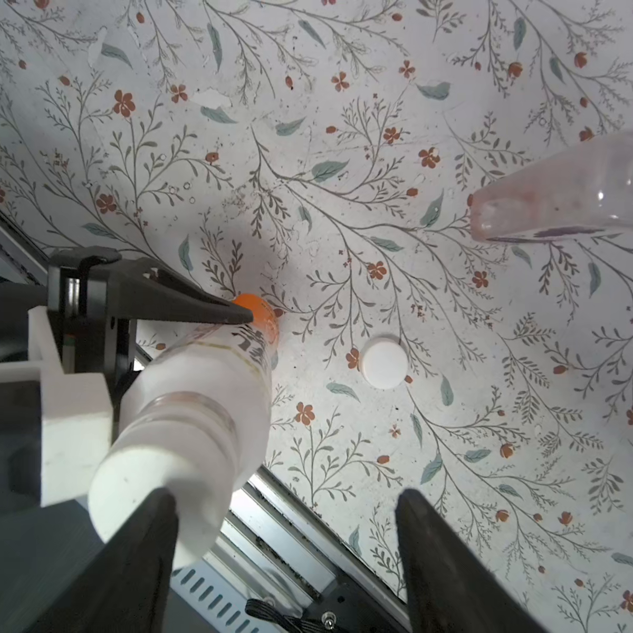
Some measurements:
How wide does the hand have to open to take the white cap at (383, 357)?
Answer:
About 4.2 cm across.
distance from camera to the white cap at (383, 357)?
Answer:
About 29.6 cm from the camera.
